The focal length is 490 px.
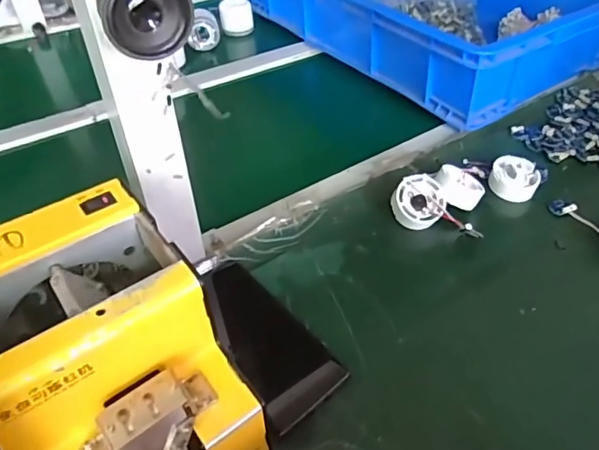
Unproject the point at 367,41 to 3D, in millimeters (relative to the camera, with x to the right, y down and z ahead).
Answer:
(104, -279, 730)

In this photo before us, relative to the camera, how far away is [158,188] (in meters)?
0.417

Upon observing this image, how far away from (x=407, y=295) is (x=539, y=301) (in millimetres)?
124

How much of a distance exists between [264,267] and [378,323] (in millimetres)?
126

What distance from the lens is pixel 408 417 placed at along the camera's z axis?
0.385 meters

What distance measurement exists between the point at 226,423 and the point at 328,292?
0.185 meters

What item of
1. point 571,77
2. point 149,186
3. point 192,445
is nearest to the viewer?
point 192,445

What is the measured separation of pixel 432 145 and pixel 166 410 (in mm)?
446

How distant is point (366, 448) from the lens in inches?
14.61

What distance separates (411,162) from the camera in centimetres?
58.8

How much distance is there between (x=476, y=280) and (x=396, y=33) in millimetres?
373

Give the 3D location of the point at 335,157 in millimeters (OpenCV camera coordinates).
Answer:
(58, -107, 773)

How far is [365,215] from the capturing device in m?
0.535

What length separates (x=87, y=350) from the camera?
0.275 meters

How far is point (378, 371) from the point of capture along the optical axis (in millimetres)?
413

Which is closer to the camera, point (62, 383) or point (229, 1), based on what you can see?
point (62, 383)

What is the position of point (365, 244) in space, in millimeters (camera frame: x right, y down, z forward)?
(69, 20, 512)

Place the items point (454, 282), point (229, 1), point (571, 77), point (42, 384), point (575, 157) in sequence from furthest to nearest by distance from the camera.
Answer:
point (229, 1) > point (571, 77) > point (575, 157) > point (454, 282) > point (42, 384)

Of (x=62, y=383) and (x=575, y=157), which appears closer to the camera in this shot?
(x=62, y=383)

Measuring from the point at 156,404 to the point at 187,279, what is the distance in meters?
0.071

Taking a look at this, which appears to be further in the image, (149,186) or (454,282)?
(454,282)

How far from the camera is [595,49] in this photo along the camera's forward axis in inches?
28.25

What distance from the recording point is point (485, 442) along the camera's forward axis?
0.367 metres
